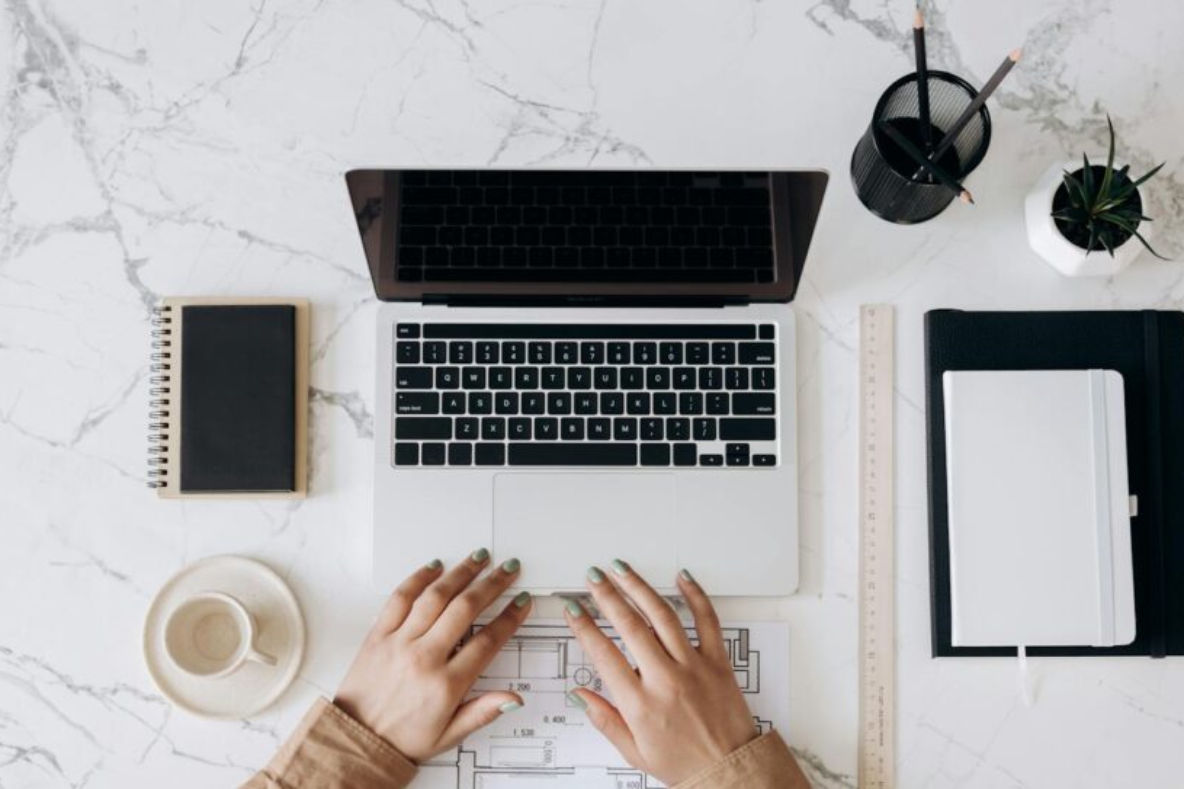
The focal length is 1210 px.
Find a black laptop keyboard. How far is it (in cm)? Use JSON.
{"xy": [586, 395], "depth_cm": 87.3}
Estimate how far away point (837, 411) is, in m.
0.898
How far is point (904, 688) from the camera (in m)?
0.883
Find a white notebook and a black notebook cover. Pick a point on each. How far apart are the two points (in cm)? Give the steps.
White notebook: pixel (1039, 509), depth ≈ 86.1 cm
Black notebook cover: pixel (1145, 440), depth ≈ 88.4 cm
Gap in the image plane ≈ 9.8 cm
Depth gap = 88.4 - 86.1 = 2.3 cm
Distance = sqrt(gap in the image plane^2 + depth gap^2) = sqrt(9.8^2 + 2.3^2) = 10.1 cm
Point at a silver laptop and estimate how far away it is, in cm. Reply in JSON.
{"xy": [587, 369], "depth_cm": 87.4}
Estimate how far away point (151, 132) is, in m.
0.913
